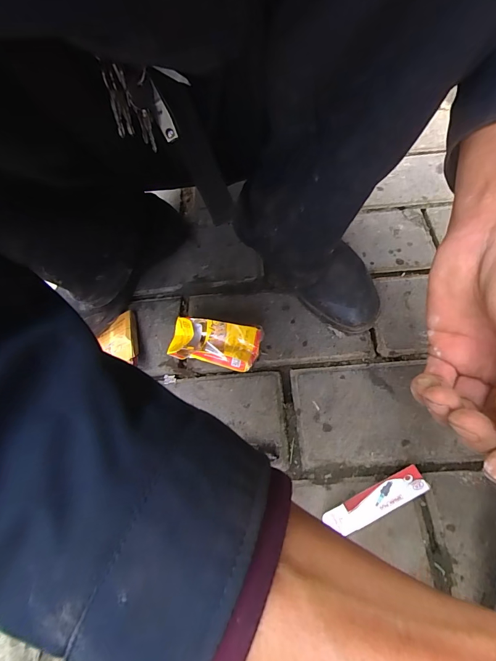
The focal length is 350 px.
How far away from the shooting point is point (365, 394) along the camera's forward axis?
0.410 meters

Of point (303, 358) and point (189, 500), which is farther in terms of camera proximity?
point (303, 358)

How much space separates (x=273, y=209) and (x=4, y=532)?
0.330 m

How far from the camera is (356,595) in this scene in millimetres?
93

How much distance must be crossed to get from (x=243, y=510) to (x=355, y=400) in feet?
1.098

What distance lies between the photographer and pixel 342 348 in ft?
1.460

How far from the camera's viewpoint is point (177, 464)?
0.341ft

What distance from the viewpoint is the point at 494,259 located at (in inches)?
7.13

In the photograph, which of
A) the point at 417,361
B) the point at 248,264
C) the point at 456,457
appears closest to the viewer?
the point at 456,457

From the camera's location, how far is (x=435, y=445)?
0.376m

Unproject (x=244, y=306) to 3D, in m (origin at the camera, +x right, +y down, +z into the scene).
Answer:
(-0.005, -0.034, 0.486)

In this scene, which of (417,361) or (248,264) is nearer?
(417,361)

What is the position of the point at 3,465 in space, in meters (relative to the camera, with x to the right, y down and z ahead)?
(-0.066, 0.037, 0.095)

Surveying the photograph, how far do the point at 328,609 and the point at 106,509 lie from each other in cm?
6.2

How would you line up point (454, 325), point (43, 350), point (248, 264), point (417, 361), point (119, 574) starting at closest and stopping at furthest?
1. point (119, 574)
2. point (43, 350)
3. point (454, 325)
4. point (417, 361)
5. point (248, 264)

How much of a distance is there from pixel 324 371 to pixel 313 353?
1.07 inches

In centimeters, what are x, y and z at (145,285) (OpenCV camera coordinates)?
(-14.9, -6.5, 51.2)

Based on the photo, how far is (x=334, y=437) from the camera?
391 millimetres

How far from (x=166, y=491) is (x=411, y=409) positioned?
368mm

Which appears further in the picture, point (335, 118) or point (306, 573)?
point (335, 118)

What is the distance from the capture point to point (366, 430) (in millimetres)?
391

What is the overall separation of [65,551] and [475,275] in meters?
0.223

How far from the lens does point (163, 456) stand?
10.4 centimetres
